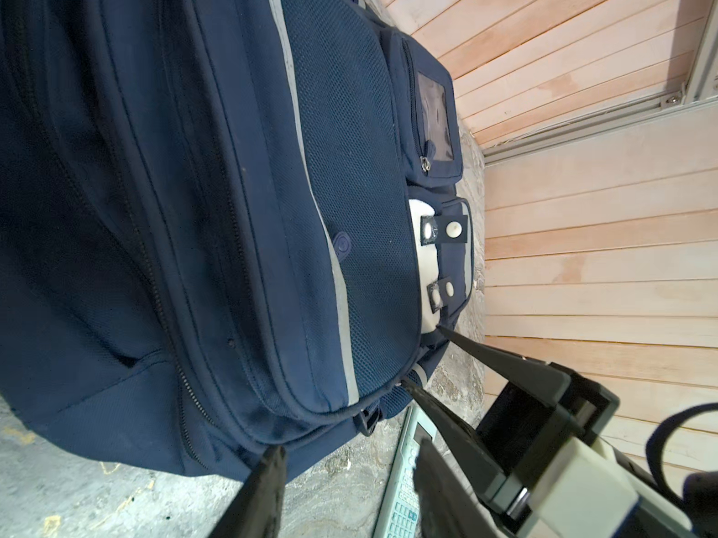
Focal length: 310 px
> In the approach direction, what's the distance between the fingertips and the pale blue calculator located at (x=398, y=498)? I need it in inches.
6.7
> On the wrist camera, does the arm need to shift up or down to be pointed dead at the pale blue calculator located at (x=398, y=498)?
down
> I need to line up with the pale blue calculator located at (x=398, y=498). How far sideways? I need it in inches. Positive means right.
2.5
